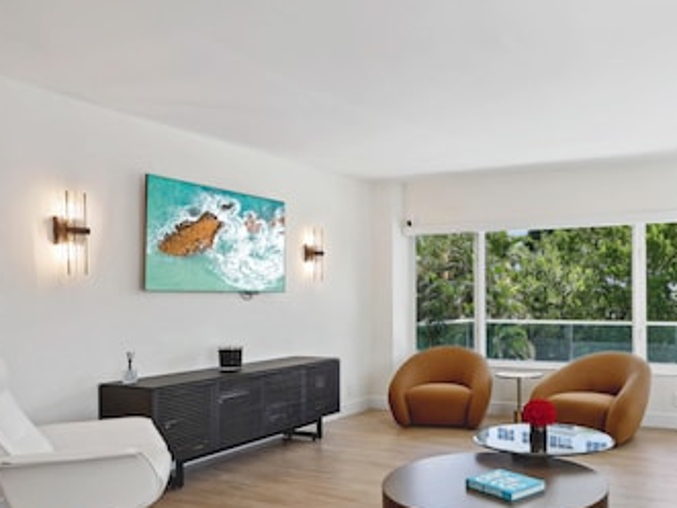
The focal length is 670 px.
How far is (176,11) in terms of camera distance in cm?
313

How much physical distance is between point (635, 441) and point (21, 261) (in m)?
4.56

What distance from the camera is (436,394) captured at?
19.7 ft

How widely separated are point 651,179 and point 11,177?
4957 millimetres

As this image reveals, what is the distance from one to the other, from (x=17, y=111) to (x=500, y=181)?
13.9ft

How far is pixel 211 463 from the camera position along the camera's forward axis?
5.12 meters

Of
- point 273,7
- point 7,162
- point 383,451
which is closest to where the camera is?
point 273,7

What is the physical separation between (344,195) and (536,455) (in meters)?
4.02

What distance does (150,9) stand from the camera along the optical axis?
313 centimetres

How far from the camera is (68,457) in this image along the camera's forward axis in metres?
3.12

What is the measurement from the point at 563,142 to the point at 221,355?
312cm

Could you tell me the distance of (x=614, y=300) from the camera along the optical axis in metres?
6.14

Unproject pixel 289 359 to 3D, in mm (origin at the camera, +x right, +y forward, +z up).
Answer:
(-396, 5973, -918)

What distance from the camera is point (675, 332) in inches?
227

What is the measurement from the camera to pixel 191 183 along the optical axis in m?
5.31

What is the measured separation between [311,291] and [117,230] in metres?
2.13

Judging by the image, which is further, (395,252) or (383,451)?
(395,252)

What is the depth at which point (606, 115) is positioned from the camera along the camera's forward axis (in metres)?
4.37

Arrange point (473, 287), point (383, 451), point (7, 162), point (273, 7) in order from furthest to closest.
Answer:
point (473, 287)
point (383, 451)
point (7, 162)
point (273, 7)

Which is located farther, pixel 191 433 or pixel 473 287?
pixel 473 287

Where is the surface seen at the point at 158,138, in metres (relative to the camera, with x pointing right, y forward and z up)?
(-1.23, 5.14, 0.81)

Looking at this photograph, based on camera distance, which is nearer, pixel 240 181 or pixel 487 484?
pixel 487 484

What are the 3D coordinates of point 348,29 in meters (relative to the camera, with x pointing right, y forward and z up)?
(0.06, 3.20, 1.03)
